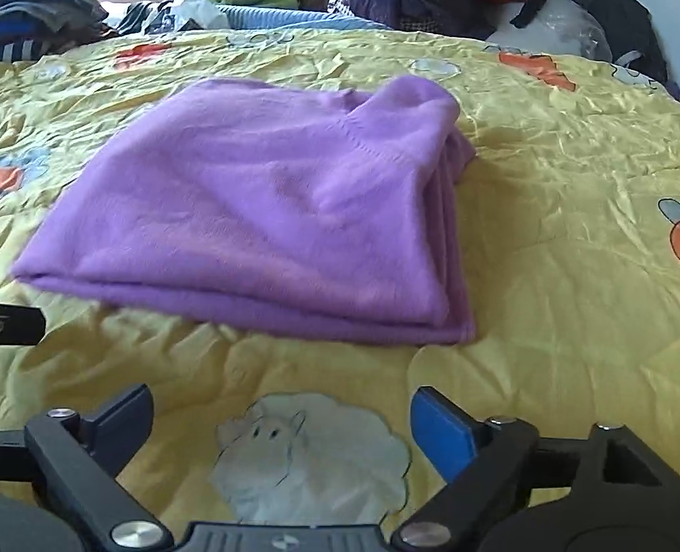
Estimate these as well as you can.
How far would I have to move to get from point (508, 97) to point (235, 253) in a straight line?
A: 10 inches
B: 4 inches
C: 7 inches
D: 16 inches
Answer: D
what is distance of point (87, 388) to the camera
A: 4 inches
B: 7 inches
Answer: B
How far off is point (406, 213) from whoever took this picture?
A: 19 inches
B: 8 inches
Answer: B
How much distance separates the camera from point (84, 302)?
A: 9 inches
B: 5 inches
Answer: A
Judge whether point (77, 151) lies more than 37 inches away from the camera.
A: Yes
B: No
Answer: B
